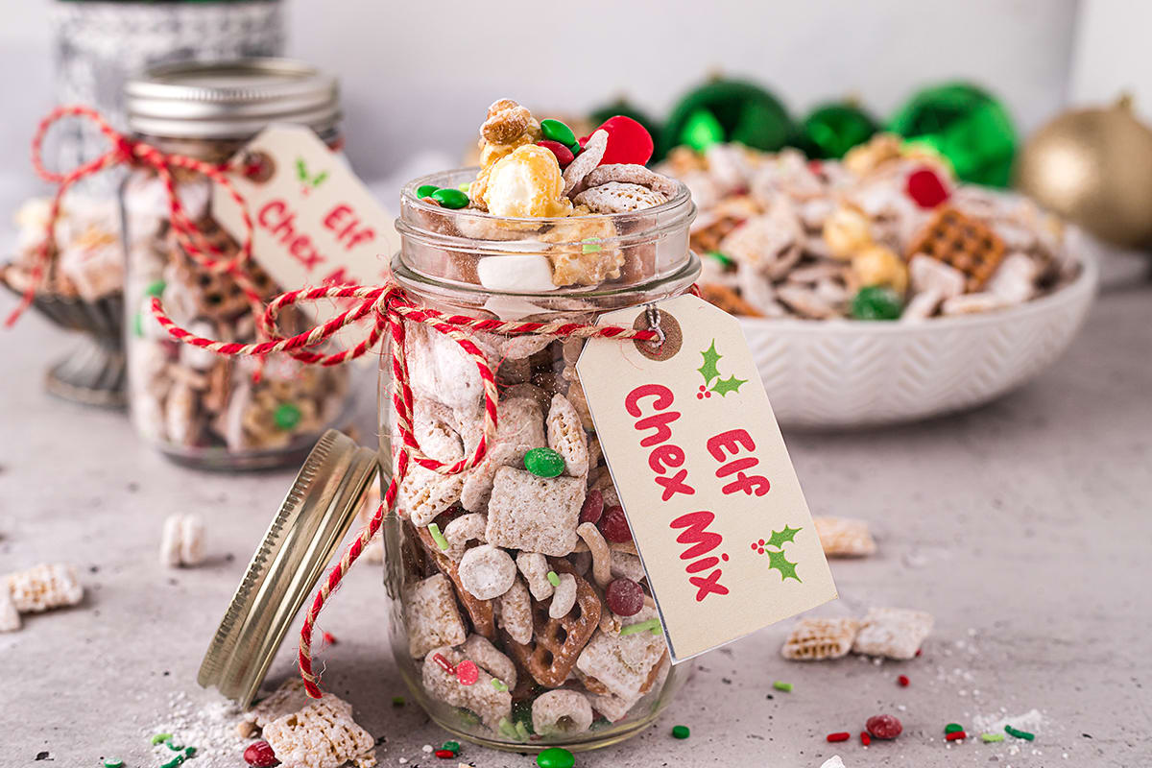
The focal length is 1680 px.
Prompt: the gold metal jar lid at (287, 565) or the bowl of snack mix at (881, 280) nearer to camera
Use a full sentence.
Response: Depth-wise, of the gold metal jar lid at (287, 565) and the bowl of snack mix at (881, 280), the nearer is the gold metal jar lid.

Prompt: If I'm looking through this camera, how far away is the blurred jar in background at (207, 298)? Use a full sentence.
Response: The camera is separated from the blurred jar in background at (207, 298) by 0.593 meters.

Prompt: what depth is the paper gift tag at (702, 475) at
Use a full sentence.
Response: From the lens, the paper gift tag at (702, 475) is about 0.447 meters away.

Prompt: What distance is there between the glass mason jar at (513, 506) and the bowl of snack mix at (881, 280)? Use a full sentence.
Response: distance from the glass mason jar at (513, 506) to the bowl of snack mix at (881, 280) is roughly 0.243 meters

Prompt: What's the distance to the glass mason jar at (513, 506) from the camera position? Use a full sentence.
Response: From the viewpoint of this photo, the glass mason jar at (513, 506) is 0.440 meters away.

Prompt: Work out how far the white ceramic bowl at (910, 361) is from the camera's viewpoint. Use a full sentence.
Response: The white ceramic bowl at (910, 361) has a depth from the camera of 0.615 meters.

